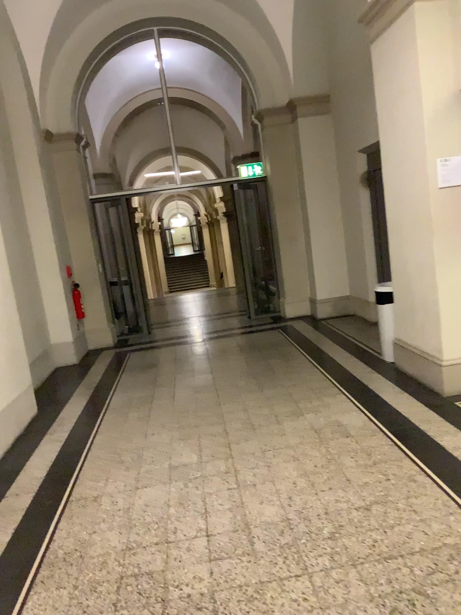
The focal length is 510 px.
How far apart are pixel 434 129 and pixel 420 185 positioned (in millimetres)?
393

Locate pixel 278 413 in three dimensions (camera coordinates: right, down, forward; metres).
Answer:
(0.38, 0.86, 3.92)

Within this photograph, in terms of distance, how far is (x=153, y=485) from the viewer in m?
3.03

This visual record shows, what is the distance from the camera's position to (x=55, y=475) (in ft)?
11.0

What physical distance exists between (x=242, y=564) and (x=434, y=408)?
1.97 meters

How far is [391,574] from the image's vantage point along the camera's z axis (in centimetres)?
205

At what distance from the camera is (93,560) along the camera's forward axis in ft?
7.89

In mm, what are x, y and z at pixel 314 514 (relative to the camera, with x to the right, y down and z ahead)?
(422, 1057, 2533)

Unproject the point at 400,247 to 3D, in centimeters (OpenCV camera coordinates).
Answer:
(142, -44, 423)

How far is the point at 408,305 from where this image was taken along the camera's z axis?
14.0ft

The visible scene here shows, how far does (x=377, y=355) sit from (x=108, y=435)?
262cm

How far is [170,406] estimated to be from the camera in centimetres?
439

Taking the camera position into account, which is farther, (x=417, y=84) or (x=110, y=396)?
(x=110, y=396)

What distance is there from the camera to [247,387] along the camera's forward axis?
464 centimetres

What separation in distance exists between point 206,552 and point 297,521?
0.47 metres

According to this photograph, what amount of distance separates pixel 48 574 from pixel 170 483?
855 millimetres

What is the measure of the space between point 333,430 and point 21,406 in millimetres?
2664

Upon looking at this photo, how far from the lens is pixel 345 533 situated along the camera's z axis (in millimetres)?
2348

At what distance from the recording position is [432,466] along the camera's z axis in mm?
2807
